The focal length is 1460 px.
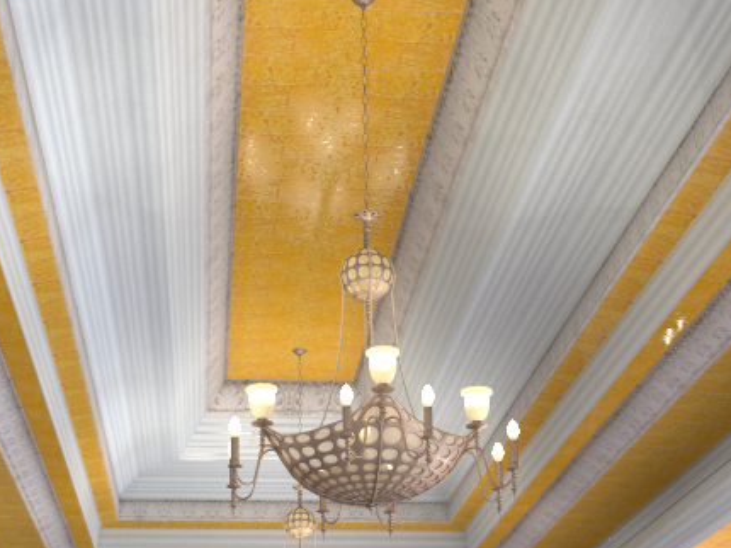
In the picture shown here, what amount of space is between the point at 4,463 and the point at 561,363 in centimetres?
309

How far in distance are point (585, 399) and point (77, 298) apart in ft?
8.68

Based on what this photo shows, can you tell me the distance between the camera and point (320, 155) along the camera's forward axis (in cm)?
728

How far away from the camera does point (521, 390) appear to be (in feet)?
27.7

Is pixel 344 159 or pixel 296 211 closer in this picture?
pixel 344 159

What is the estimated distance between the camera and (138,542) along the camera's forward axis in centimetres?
1058

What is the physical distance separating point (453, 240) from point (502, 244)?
458 mm

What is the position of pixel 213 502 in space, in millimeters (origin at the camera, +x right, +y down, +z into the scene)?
(-1119, 1668, 10600)

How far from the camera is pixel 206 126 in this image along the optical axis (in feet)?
21.5

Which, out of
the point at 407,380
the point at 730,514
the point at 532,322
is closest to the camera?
the point at 730,514

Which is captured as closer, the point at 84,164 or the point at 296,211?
the point at 84,164

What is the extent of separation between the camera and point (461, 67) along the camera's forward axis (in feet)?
21.2

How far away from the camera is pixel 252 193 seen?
25.0ft

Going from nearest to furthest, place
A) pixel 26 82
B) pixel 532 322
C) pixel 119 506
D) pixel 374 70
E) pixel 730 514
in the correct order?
pixel 26 82 → pixel 374 70 → pixel 730 514 → pixel 532 322 → pixel 119 506

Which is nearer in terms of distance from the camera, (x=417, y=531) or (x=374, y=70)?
(x=374, y=70)

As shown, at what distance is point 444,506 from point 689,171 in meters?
5.50

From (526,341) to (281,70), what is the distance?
2236mm

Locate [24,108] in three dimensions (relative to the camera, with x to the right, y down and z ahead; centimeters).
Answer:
(-119, -57, 525)

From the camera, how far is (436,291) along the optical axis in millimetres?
8037

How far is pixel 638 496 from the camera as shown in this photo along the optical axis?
8.88 m

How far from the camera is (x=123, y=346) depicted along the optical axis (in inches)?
319

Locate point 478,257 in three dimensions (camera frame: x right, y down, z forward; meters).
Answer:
(0.55, -0.06, 7.33)

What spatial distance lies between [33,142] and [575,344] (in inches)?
120
